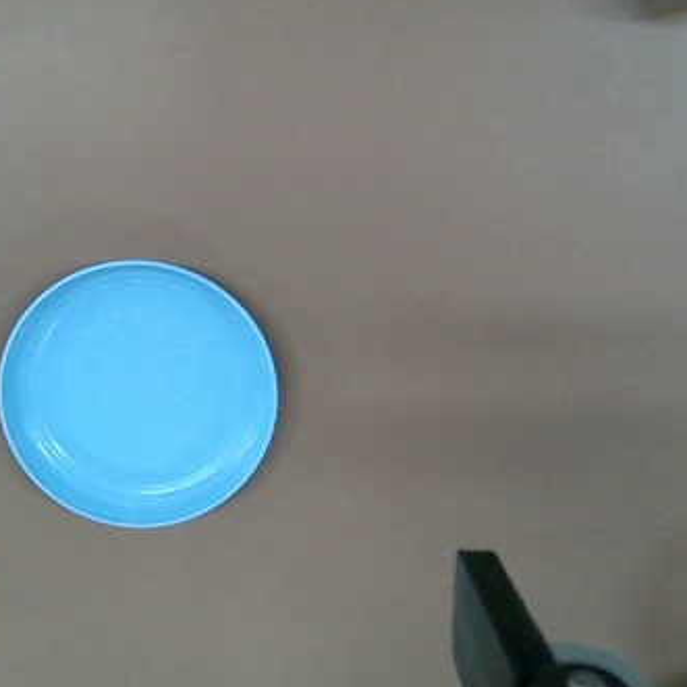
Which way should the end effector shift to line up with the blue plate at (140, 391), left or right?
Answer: Left
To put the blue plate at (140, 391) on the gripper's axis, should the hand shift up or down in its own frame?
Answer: Down
